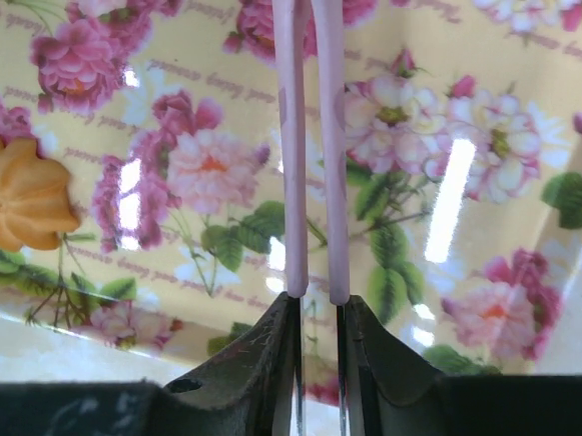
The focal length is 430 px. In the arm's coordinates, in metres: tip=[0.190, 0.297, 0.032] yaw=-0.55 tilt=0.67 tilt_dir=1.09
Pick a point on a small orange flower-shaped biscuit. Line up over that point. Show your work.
Small orange flower-shaped biscuit: pixel (11, 184)
Where the gripper would land: (326, 287)
Gap right in the picture ≈ -0.108 m
Gap up in the picture ≈ 0.040 m
Picture right, in the arm's axes = (cos(yaw), sin(yaw)) = (cos(-0.55), sin(-0.55)) = (0.853, -0.523)
Picture up, in the arm's axes = (-sin(yaw), cos(yaw)) = (0.523, 0.853)
Move = gap right × picture right + gap up × picture up = -0.108 × (0.853, -0.523) + 0.040 × (0.523, 0.853) = (-0.071, 0.091) m
Target = tip + move = (0.190, 0.297) + (-0.071, 0.091) = (0.119, 0.388) m
Distance to move = √((-0.071)² + 0.091²) = 0.115 m
Lined up before the move (within 0.02 m)? 0.115 ≥ 0.02, so no
